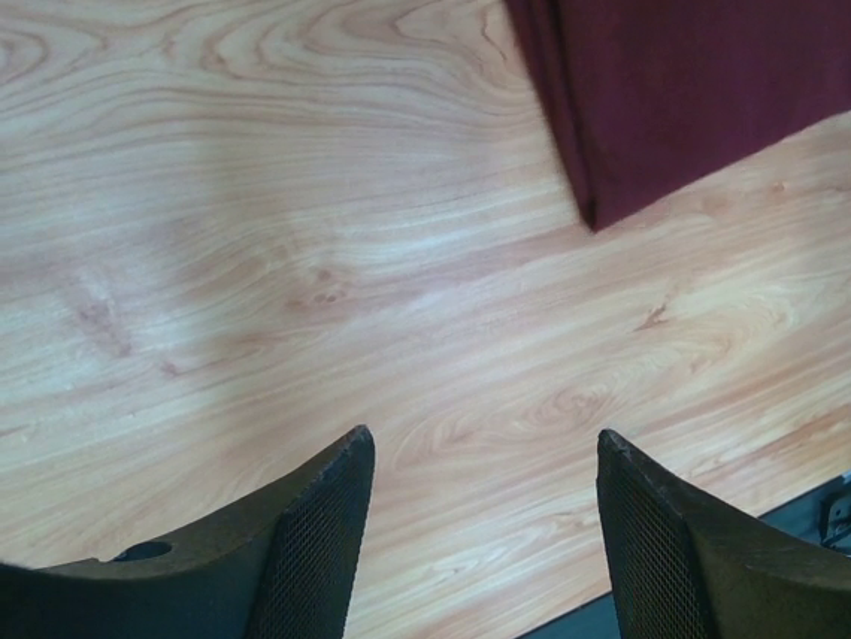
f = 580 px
distance, fingertips to the maroon cloth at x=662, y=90 ... 229 millimetres
